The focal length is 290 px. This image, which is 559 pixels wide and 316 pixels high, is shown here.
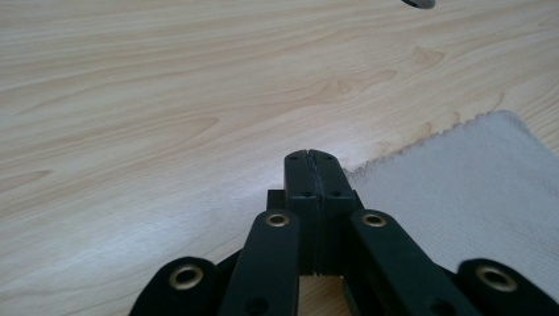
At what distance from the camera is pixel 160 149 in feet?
0.57

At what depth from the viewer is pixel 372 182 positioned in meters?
0.19

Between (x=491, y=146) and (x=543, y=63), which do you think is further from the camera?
(x=543, y=63)

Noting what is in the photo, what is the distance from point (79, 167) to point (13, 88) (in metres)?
0.08

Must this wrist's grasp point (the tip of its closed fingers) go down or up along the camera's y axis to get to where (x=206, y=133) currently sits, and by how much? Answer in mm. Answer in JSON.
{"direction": "up", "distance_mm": 24}

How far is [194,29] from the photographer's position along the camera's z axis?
23.6cm

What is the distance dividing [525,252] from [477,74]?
16.9 centimetres

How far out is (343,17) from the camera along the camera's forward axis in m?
0.28

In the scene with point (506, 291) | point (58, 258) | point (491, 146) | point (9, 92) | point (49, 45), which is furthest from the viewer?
point (491, 146)

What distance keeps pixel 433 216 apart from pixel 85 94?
0.787ft

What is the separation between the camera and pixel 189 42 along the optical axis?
22.7cm

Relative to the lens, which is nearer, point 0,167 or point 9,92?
point 0,167

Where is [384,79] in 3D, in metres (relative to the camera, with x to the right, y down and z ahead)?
(0.089, -0.067, 0.243)

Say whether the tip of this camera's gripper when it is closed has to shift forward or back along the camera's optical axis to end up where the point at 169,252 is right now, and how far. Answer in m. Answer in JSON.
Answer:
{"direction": "forward", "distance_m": 0.033}

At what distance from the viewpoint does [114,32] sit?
220 mm

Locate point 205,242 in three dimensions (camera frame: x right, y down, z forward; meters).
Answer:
(-0.040, 0.045, 0.152)

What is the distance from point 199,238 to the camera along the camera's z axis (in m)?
0.15

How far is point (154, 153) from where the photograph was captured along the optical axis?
0.17m

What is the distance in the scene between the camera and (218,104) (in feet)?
0.66

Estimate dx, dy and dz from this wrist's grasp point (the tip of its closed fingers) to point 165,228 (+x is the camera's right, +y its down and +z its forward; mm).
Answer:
(-71, 30, 39)

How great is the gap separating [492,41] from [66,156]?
397 millimetres

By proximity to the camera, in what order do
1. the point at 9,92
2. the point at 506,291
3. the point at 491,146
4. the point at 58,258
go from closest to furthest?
the point at 506,291 < the point at 58,258 < the point at 9,92 < the point at 491,146

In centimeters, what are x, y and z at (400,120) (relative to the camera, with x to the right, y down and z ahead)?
(9.3, -2.9, 22.1)

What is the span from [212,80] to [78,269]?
14.2 cm

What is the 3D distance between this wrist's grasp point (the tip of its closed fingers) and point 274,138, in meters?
0.08

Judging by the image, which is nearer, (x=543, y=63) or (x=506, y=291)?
(x=506, y=291)

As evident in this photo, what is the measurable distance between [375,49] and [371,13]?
2.26 inches
